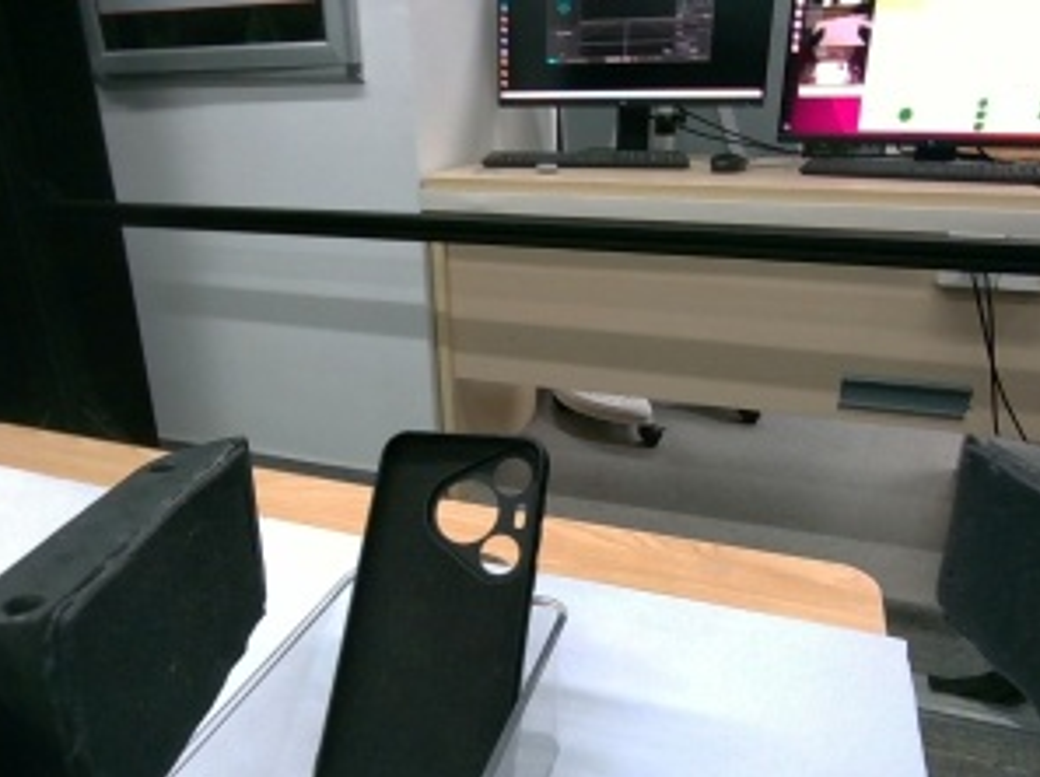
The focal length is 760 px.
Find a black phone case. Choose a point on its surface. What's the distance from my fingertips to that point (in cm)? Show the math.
Where the fingertips would meet: at (593, 478), depth ≈ 11.2 cm
Black phone case: at (425, 691), depth ≈ 30.7 cm
Forward = object depth - fingertip depth = 30.7 - 11.2 = 19.5 cm
Right of the fingertips ≈ -5.2 cm
Down from the fingertips ≈ 10.1 cm
Total distance = √(forward² + right² + down²) = √(19.5² + (-5.2)² + 10.1²) = 22.6 cm
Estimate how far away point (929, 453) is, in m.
2.04
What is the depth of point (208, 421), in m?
1.87
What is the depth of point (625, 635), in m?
0.41
